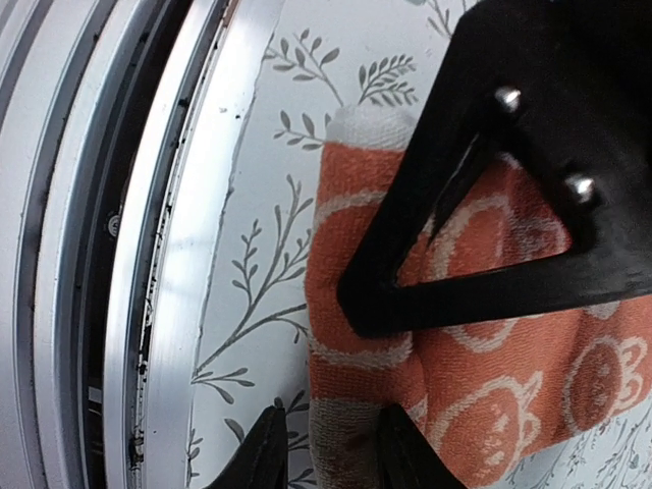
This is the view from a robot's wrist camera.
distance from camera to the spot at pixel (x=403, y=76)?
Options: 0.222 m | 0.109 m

0.109 m

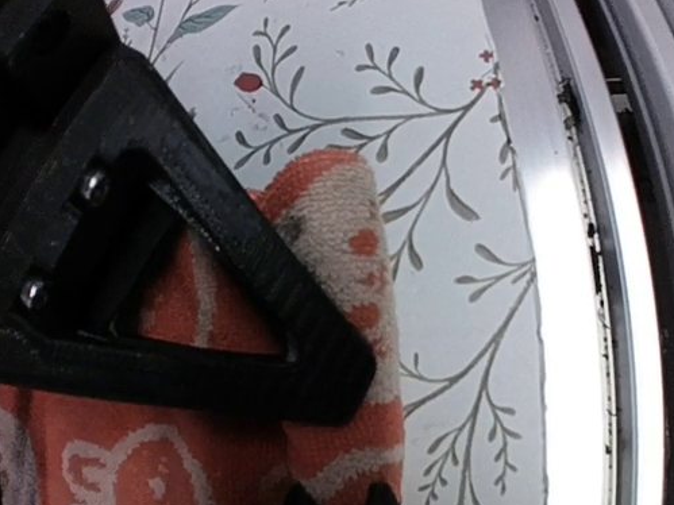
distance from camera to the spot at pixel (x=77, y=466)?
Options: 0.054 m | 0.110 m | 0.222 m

0.110 m

